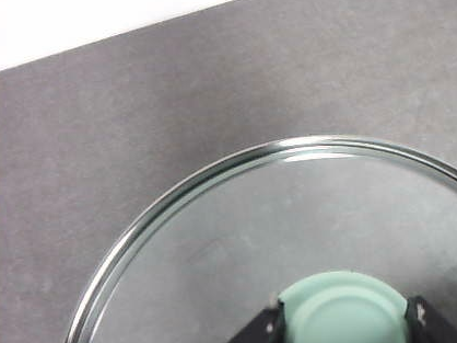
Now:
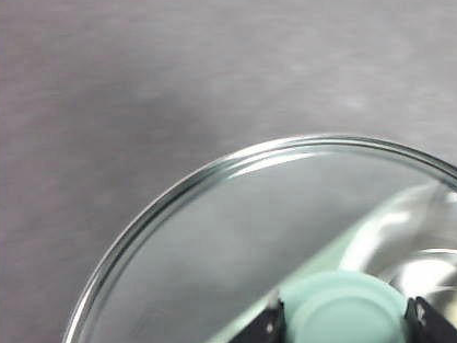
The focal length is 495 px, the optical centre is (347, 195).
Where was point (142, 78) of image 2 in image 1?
[414, 85]
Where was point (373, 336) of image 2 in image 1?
moved
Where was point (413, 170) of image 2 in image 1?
moved
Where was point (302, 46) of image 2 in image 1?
out of view
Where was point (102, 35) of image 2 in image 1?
[383, 42]
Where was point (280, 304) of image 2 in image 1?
on the gripper
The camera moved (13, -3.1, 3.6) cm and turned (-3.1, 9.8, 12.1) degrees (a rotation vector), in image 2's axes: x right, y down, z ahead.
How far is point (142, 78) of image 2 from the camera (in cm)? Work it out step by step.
Same point in image 1: (414, 85)
Lens distortion: small
With the camera's turn undone = (414, 85) rotated by (3.1, -9.8, -12.1) degrees = (302, 54)
Shift in x = 302 - 142 = 160 px
Pixels from centre = 302 - 347 = -45 px
Depth = (focal length × move right - pixels from centre × move ahead) / shift = (495 × 13 - (-45) × 3.6) / 160 = (6435 - (-162)) / 160 = 6597 / 160 = 41.2 cm
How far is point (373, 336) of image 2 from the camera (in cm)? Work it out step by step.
Same point in image 1: it moved, so can't triangulate
Depth by eye ≈ 10.7 cm
